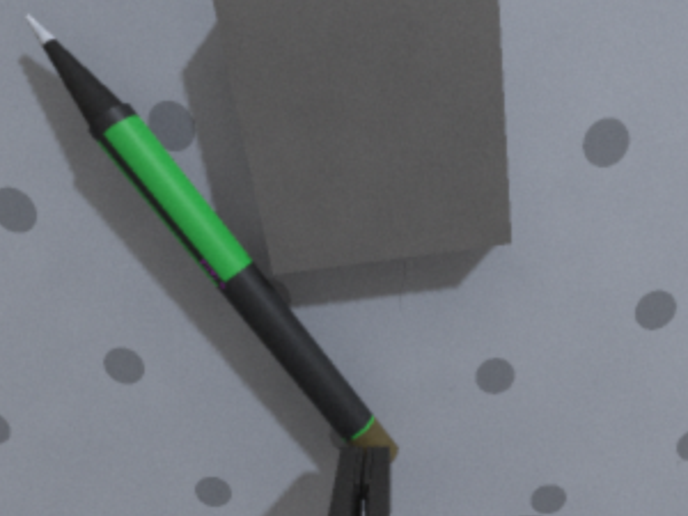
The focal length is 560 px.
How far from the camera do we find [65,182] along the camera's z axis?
13.4cm

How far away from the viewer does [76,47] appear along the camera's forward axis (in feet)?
0.420

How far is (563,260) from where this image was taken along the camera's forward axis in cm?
12.6

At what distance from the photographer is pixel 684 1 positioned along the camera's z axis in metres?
0.114

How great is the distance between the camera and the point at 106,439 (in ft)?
0.480

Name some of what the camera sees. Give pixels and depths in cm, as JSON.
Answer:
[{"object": "tile", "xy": [372, 113], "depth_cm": 11.5}, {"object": "pen", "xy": [214, 248], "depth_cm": 12.3}]

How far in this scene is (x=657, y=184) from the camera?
0.397ft

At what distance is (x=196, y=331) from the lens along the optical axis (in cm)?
13.8

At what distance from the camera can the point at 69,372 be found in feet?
0.470
